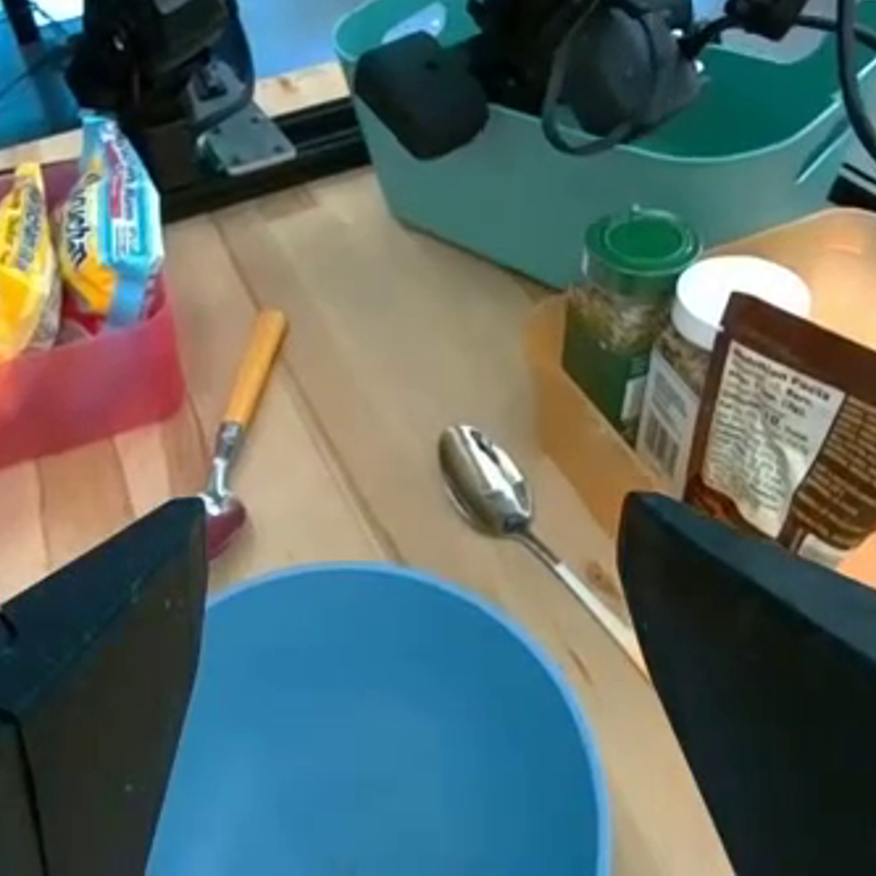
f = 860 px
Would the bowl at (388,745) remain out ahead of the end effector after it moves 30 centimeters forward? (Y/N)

N

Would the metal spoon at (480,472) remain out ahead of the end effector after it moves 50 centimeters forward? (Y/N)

N

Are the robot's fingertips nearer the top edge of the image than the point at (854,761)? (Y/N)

Y

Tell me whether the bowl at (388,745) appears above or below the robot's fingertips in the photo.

below

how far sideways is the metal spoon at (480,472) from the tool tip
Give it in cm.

right by 4.4

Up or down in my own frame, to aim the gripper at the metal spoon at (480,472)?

down

